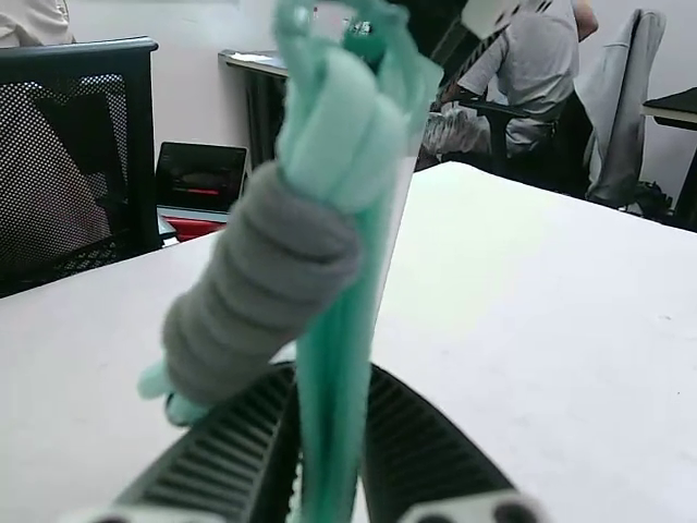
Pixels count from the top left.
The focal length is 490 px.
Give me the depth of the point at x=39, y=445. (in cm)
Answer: Around 27.9 centimeters.
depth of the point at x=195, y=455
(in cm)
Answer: 9.0 centimeters.
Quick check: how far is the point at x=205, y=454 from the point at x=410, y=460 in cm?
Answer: It's about 3.8 centimeters.
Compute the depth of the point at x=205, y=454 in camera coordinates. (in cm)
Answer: Around 9.1 centimeters.
